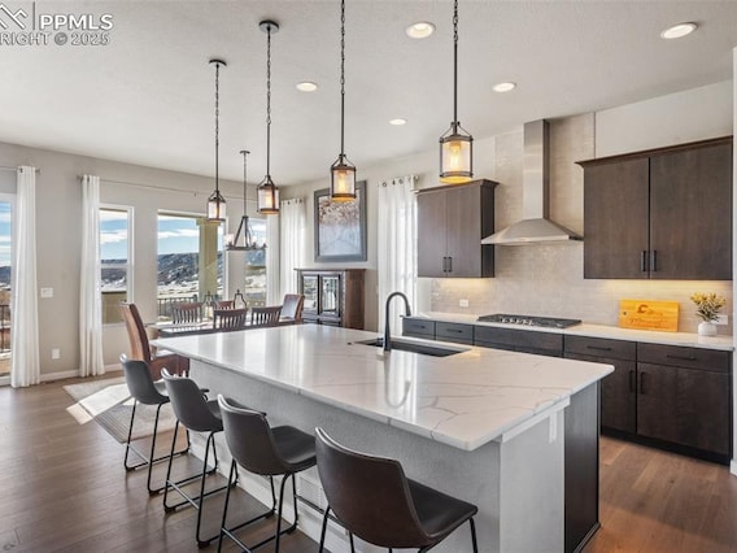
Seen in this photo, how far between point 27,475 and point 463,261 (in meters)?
4.27

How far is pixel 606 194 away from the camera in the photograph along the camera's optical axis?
3951 mm

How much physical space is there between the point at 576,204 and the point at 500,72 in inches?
66.8

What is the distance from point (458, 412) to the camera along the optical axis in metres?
1.54

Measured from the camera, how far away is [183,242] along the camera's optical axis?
698 centimetres

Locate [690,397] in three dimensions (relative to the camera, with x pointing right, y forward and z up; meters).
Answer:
(2.41, 3.27, -0.91)

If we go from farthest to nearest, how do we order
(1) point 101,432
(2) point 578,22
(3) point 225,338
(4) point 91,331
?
(4) point 91,331 → (1) point 101,432 → (3) point 225,338 → (2) point 578,22

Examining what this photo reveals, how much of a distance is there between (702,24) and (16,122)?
19.9 ft

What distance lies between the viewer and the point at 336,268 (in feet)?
22.5

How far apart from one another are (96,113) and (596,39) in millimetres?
4421

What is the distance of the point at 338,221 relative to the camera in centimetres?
691

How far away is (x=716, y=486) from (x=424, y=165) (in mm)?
4340

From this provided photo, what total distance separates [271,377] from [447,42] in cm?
245

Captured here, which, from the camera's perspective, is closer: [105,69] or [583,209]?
[105,69]

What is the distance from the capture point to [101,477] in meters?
3.03

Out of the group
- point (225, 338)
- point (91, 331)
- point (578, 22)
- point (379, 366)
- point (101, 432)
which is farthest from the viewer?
point (91, 331)

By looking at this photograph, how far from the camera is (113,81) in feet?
11.6

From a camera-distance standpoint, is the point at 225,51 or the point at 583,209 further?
the point at 583,209

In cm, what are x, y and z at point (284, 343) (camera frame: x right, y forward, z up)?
(-57, 295, -45)

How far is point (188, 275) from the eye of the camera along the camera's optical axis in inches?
278

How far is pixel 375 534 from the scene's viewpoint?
1.40m

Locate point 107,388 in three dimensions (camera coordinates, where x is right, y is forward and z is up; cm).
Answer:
(-313, 518, -134)

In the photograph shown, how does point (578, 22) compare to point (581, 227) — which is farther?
point (581, 227)
